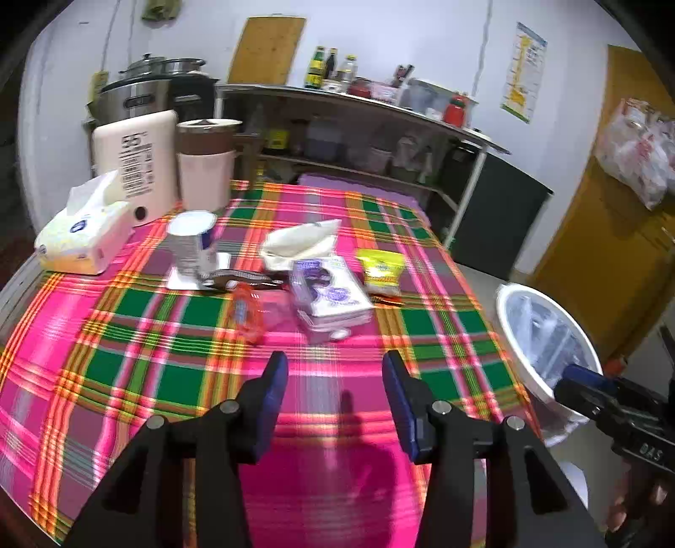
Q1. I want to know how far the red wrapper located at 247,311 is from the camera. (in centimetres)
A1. Close to 18.9 cm.

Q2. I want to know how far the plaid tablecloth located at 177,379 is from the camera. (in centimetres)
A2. Close to 15.8 cm.

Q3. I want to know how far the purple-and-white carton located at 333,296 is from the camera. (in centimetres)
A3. Close to 20.6 cm.

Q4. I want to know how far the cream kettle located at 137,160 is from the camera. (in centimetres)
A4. Close to 23.6 cm.

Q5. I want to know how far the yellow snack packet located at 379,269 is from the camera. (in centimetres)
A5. Close to 25.5 cm.

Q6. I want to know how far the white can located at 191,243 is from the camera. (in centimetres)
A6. Close to 20.3 cm.

